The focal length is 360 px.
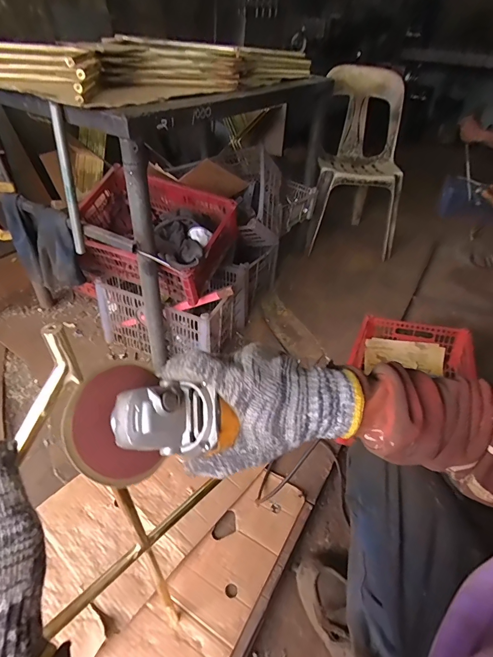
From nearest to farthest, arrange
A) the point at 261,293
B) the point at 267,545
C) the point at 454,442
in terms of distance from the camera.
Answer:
1. the point at 454,442
2. the point at 267,545
3. the point at 261,293

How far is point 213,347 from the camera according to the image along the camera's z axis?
1122 millimetres

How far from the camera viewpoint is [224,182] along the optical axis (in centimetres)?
118.7

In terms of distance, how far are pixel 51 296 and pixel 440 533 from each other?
1.33 meters

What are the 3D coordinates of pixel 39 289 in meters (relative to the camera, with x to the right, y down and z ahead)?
(-0.730, -0.136, 1.264)

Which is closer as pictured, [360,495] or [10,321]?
[360,495]

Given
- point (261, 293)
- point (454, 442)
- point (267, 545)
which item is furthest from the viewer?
point (261, 293)

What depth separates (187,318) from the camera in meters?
1.00

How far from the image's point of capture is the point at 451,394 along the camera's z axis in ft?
1.13

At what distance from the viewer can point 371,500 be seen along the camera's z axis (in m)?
0.52

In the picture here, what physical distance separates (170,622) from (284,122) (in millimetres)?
2166

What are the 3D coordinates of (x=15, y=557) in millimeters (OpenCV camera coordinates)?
(-160, 159, 249)

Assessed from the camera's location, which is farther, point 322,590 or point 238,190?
point 238,190

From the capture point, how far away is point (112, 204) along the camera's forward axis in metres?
1.08

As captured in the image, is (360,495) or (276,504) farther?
(276,504)

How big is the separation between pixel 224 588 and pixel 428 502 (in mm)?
444

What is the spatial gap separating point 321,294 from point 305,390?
1278 mm

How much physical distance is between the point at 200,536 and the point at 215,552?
45 millimetres

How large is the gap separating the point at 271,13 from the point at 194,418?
2250 mm

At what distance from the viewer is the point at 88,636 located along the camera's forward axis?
62.4 centimetres

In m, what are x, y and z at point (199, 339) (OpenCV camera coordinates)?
(-0.134, 0.031, 1.028)

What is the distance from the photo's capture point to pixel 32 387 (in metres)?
1.05

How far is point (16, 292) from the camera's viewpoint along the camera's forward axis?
1354mm
